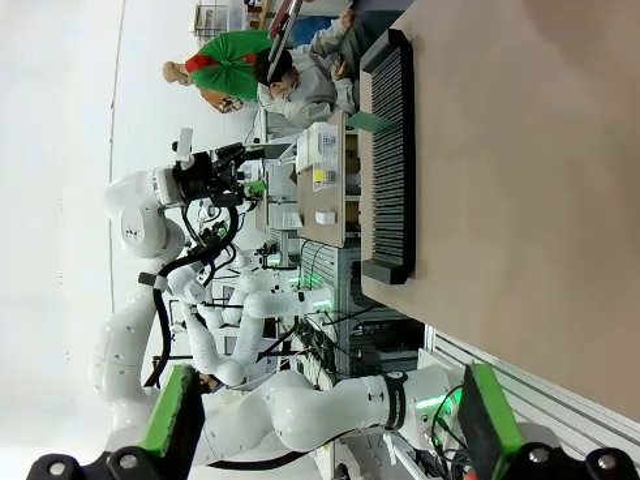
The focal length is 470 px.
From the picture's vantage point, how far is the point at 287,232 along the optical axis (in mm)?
4260

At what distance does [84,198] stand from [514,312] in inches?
204.84

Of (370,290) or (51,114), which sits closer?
(370,290)

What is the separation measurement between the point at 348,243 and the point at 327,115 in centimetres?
88.5

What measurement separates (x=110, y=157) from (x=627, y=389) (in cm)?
536.0

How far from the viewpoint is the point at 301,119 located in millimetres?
2567

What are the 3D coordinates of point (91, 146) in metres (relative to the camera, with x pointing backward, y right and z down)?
(-4.821, -2.573, -1.052)

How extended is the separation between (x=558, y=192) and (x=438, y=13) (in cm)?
41.9

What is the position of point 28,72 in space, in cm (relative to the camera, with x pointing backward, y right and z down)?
(-452.7, -341.6, -196.3)

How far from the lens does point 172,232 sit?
3.031 feet

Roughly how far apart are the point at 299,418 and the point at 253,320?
1.274 m

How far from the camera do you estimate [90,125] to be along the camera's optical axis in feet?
15.761

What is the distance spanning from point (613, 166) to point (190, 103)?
5258 mm

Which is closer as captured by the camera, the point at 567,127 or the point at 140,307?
the point at 567,127

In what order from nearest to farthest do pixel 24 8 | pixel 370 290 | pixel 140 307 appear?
pixel 140 307 < pixel 370 290 < pixel 24 8

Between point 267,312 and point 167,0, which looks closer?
point 267,312

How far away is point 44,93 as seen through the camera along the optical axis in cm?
461.6

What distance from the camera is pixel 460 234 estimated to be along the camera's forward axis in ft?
2.234

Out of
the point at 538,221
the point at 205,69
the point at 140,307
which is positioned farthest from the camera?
the point at 205,69

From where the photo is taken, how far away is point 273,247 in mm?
4471

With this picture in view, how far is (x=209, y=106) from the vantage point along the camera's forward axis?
5.166 meters

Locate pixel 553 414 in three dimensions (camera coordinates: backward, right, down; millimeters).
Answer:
(-647, 369, 275)

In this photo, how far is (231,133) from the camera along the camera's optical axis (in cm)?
526.0
